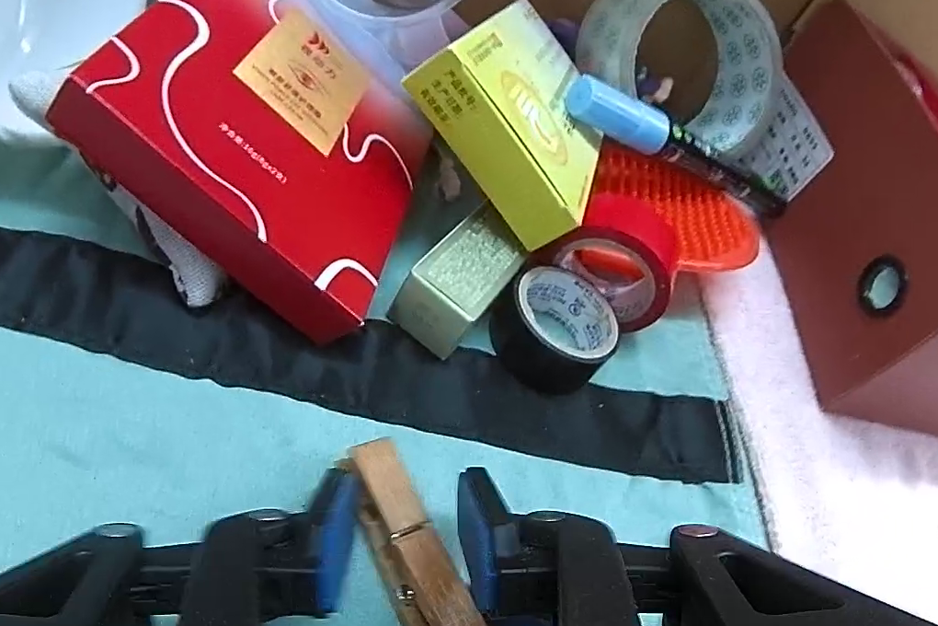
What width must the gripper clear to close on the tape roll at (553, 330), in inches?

Around 1.5 in

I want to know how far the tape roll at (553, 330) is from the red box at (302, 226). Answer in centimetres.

Around 8.9 cm

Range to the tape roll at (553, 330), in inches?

Around 8.7 in

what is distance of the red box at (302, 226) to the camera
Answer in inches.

Around 7.1 in

